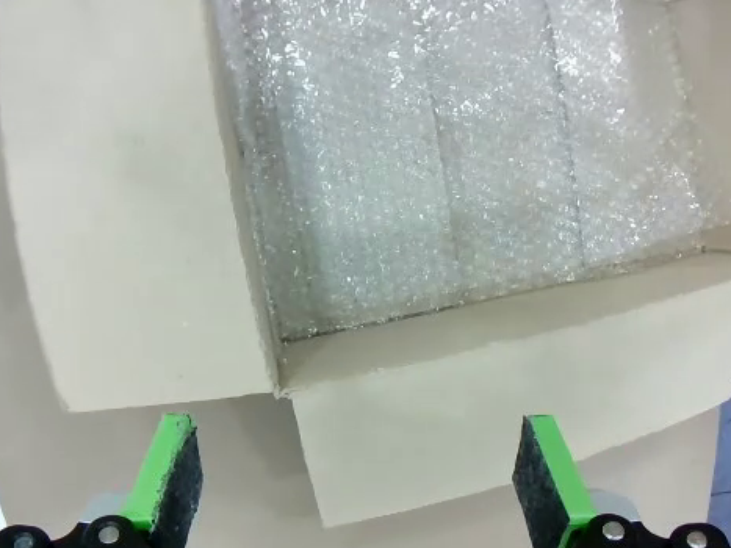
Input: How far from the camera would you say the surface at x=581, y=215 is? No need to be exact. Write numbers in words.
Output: fifteen inches
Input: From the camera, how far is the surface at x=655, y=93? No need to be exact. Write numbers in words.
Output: fifteen inches
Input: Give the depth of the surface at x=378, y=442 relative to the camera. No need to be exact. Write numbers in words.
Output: twelve inches
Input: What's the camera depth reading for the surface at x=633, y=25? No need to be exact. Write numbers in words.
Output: fourteen inches
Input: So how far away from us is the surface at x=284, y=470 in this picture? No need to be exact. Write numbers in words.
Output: fourteen inches
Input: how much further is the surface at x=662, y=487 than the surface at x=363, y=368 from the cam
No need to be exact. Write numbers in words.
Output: five inches
